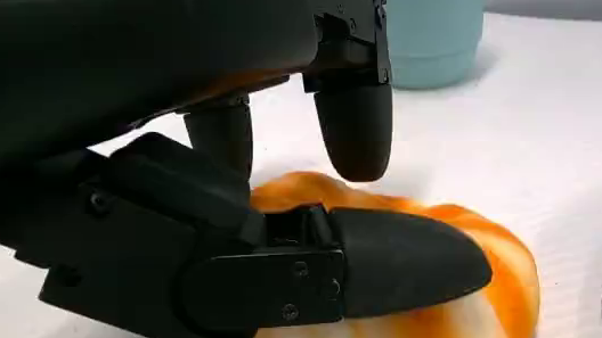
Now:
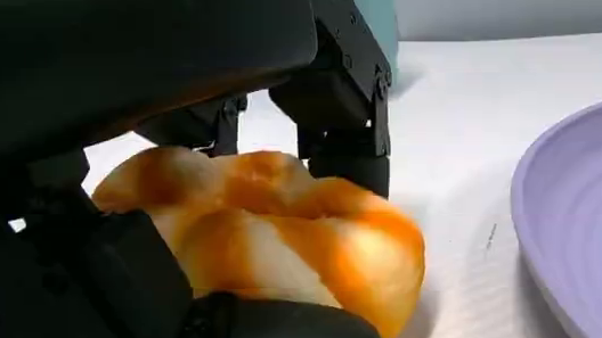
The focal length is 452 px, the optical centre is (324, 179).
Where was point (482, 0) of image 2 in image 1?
out of view
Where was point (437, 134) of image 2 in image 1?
[521, 141]
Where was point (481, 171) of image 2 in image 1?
[576, 196]
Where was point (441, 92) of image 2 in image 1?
[522, 85]
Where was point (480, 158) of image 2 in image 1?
[574, 179]
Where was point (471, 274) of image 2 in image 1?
[576, 331]
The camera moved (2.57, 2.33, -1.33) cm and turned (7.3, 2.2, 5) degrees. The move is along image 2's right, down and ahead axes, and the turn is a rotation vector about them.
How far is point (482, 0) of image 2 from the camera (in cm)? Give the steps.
In image 1: out of view, so can't triangulate
Depth ≈ 39.8 cm
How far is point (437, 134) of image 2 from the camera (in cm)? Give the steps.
In image 1: (521, 141)
Lens distortion: small
Without the rotation = (521, 141) rotated by (-7.3, -2.2, -5) degrees = (498, 183)
Shift in x = 498 - 437 = 61 px
Pixels from centre = 498 - 324 = 174 px
Depth = (focal length · move right - pixels from centre · move ahead) / shift = (452 · 2.57 - 174 · (-1.33)) / 61 = (1161.64 - (-231.42)) / 61 = 1393.06 / 61 = 22.8 cm
